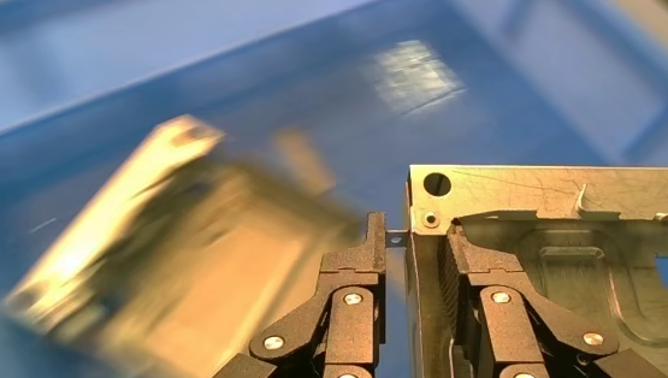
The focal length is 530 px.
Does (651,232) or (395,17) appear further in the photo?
(395,17)

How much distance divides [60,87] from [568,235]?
0.860 feet

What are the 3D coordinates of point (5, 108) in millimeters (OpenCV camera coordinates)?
(-164, -40, 285)

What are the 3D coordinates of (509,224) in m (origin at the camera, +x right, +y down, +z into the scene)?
(0.055, 0.011, 0.158)

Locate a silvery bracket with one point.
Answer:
(621, 281)

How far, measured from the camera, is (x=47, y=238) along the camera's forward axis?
265mm

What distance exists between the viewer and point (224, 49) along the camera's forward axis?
330mm

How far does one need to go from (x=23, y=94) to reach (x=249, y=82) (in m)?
0.12

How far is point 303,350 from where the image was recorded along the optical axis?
0.10 metres

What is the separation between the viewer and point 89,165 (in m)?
0.29

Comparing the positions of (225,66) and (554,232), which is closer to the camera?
(554,232)

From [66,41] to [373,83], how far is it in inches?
6.45

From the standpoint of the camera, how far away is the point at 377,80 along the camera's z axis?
0.33 meters

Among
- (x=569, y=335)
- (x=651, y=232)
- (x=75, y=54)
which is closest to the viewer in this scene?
(x=569, y=335)

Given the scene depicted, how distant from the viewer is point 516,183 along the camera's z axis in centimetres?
16.0

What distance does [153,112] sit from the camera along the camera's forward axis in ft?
1.01

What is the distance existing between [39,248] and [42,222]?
14 mm

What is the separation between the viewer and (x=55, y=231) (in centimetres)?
26.8
